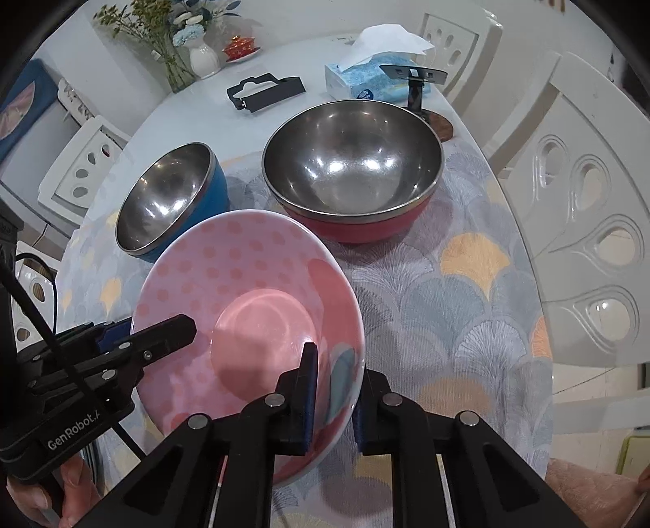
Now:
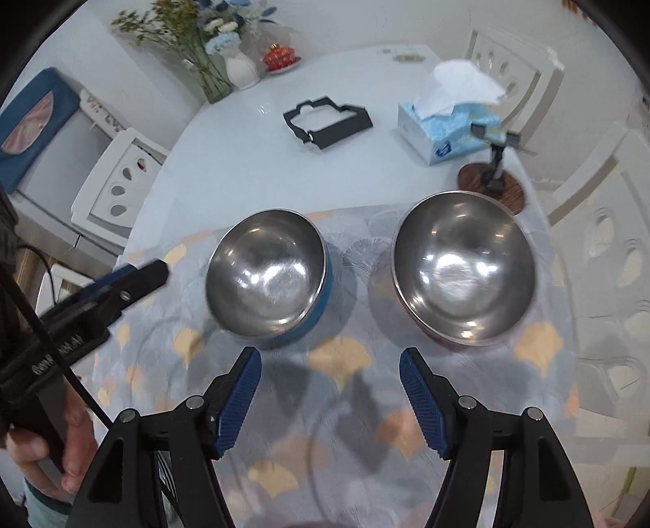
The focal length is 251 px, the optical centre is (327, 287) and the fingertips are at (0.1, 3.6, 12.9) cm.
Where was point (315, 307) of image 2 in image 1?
[193, 213]
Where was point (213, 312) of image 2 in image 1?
[117, 234]
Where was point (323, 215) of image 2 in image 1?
[237, 160]
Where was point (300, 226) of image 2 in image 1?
[200, 153]
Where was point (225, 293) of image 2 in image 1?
[133, 221]
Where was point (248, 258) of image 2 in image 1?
[158, 191]
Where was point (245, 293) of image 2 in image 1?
[151, 222]
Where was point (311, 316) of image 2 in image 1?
[189, 222]
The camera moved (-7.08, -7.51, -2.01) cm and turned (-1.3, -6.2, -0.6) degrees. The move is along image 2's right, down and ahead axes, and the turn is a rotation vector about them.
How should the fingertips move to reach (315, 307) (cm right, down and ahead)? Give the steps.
In image 1: (193, 213)
Lens distortion: too large to triangulate
Depth ≈ 18.8 cm
Right of the camera = (x − centre x) × depth ÷ focal length = (315 − 327) × 18.8 ÷ 251 = -0.9 cm
Down from the camera = (y − centre y) × depth ÷ focal length = (307 − 287) × 18.8 ÷ 251 = 1.5 cm
Offset = (right, down, depth) − fingertips = (-0.9, 1.5, 18.8) − (0.1, 3.6, 12.9) = (-1.0, -2.1, 5.9) cm
Between the fingers? no
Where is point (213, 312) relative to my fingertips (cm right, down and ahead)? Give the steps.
In image 1: (117, 234)
Lens distortion: too large to triangulate
Depth ≈ 20.5 cm
Right of the camera ≈ -10.0 cm
Down from the camera ≈ 2.1 cm
Offset = (right, down, depth) − fingertips = (-10.0, 2.1, 20.5) − (0.1, 3.6, 12.9) = (-10.1, -1.5, 7.6) cm
Between the fingers? no
